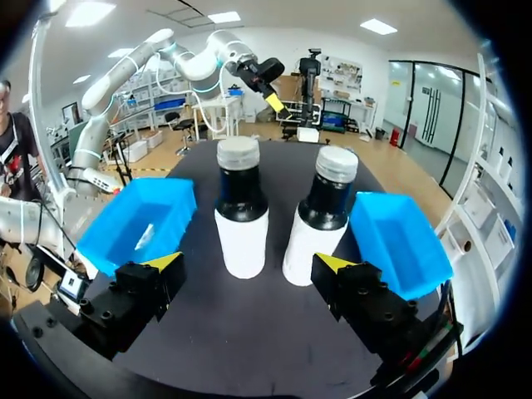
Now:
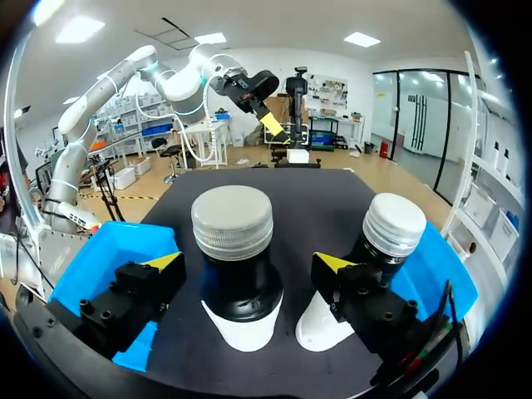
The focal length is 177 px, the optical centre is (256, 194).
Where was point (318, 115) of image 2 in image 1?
[331, 97]
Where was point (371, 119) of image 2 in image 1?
[384, 106]
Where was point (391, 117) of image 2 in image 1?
[405, 106]
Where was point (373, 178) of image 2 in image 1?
[381, 163]
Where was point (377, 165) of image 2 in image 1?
[387, 151]
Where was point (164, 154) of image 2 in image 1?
[176, 127]
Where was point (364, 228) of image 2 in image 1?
[316, 165]
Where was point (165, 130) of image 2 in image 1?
[178, 105]
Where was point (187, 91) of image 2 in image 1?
[205, 72]
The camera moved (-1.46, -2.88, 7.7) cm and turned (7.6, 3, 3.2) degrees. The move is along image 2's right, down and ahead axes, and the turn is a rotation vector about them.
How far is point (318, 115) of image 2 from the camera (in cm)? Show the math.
Match in image 1: (331, 97)
Lens distortion: too large to triangulate
Depth: about 376.8 cm
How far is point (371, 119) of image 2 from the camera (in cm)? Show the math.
Match in image 1: (384, 106)
Lens distortion: too large to triangulate
Depth: about 382.9 cm
